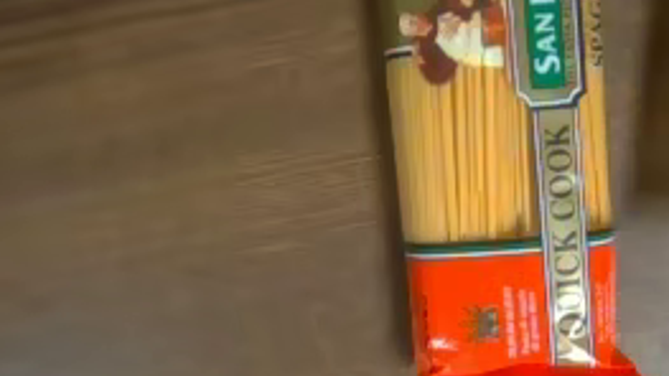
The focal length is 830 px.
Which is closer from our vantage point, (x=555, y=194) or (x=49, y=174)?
(x=555, y=194)

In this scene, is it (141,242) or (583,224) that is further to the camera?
(141,242)

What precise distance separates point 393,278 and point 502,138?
0.082 meters

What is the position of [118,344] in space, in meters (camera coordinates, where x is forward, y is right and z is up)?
(0.375, -0.097, -0.071)

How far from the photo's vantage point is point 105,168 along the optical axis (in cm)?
37.0

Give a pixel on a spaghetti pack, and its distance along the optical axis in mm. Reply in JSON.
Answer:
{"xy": [504, 87], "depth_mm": 304}

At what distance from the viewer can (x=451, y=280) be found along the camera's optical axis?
0.314 meters

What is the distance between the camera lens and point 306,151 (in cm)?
35.4

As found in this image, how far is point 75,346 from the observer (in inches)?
14.91

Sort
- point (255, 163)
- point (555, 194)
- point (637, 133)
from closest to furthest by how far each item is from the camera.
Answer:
point (555, 194)
point (637, 133)
point (255, 163)

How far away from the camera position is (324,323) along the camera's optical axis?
35.8cm

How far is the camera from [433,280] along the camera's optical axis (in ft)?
1.042

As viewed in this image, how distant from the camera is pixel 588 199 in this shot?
305 millimetres

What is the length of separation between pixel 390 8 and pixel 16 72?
171mm

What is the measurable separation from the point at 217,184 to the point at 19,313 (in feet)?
0.368

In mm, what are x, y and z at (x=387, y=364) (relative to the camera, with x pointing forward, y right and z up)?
(354, 23, -77)

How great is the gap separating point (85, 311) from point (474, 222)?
18.3cm

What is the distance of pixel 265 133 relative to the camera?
0.356 meters
